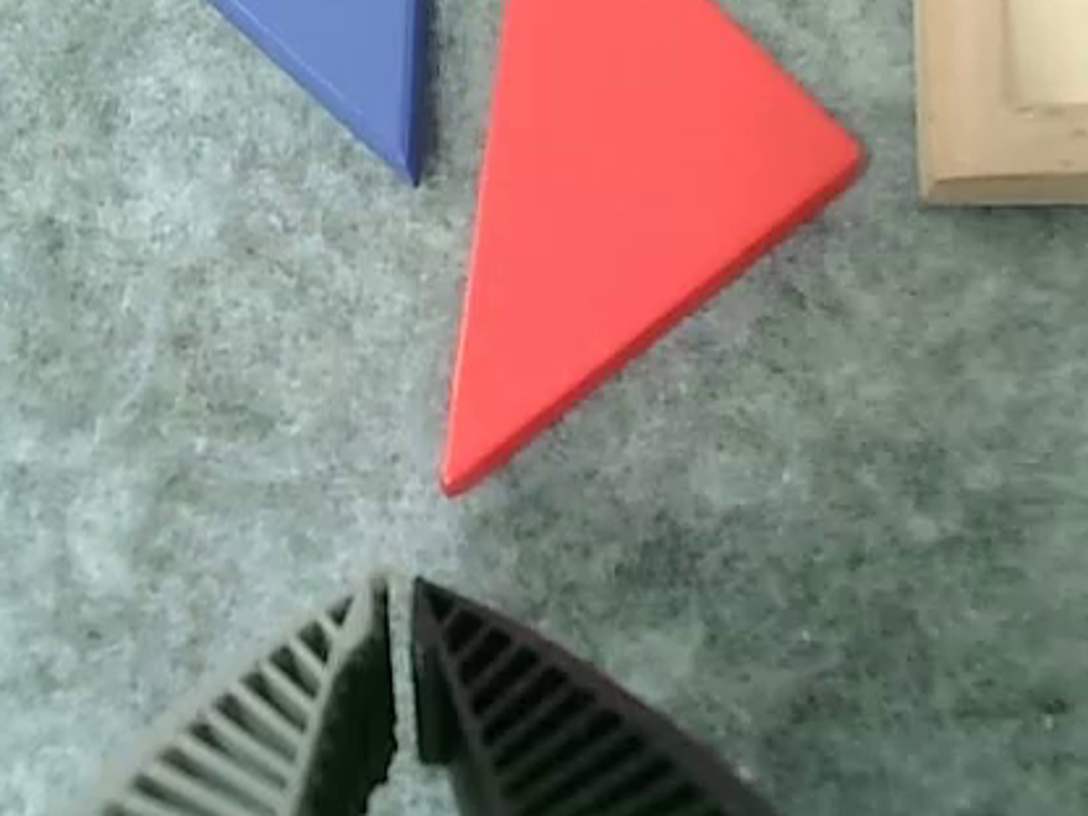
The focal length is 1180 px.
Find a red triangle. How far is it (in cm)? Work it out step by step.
Pixel: (657, 153)
Endpoints: (485, 164), (816, 209)
Size in pixels = √((816 − 485)² + (209 − 164)²) = 334 px
Real size ≈ 4.3 cm
Distance = focal length × real size / size in pixels = 1180 × 4.3 / 334 = 15.2 cm
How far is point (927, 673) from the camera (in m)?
0.142
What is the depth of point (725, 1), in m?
0.167
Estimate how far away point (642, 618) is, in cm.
14.8
